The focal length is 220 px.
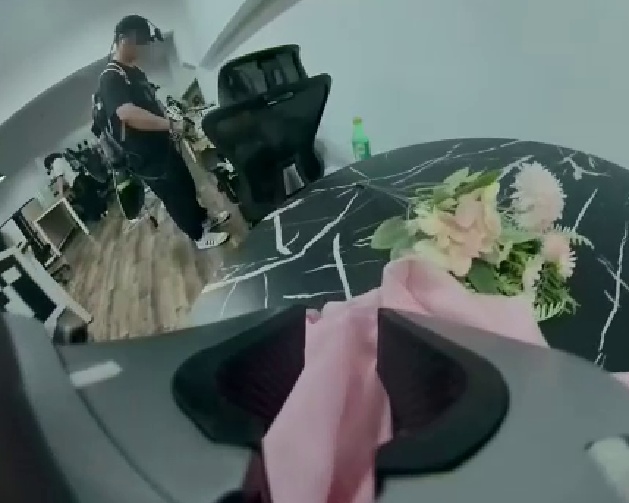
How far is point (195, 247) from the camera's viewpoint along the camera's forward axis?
1723mm

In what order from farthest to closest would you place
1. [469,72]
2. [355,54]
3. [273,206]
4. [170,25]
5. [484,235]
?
[170,25] → [273,206] → [355,54] → [469,72] → [484,235]

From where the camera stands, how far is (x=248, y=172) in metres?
0.92

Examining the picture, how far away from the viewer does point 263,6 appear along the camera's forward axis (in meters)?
0.91

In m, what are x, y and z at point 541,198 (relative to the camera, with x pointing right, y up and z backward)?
(0.218, 0.039, -0.144)

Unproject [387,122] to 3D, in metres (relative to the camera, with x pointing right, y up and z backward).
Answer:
(0.329, 0.582, -0.852)

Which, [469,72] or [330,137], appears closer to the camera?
[469,72]

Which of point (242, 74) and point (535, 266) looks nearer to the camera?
point (535, 266)

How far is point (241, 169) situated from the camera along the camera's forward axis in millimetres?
886

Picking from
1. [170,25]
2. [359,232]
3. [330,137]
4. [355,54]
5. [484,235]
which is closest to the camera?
[484,235]

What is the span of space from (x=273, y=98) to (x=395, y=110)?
528 millimetres

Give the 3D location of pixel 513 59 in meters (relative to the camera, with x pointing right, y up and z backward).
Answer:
(0.563, 0.520, -0.316)

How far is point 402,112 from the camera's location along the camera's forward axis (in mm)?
754

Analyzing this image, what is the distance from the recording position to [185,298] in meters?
1.35

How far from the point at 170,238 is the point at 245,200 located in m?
1.32

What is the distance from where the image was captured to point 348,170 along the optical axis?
41.2cm

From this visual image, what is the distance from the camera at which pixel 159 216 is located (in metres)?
2.38

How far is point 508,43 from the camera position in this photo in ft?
0.97

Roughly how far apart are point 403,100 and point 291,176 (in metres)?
0.61

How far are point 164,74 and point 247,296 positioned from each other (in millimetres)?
4598

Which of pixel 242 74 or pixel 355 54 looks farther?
pixel 355 54

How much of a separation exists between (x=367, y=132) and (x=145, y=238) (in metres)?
2.39

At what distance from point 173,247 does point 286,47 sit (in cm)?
182.6
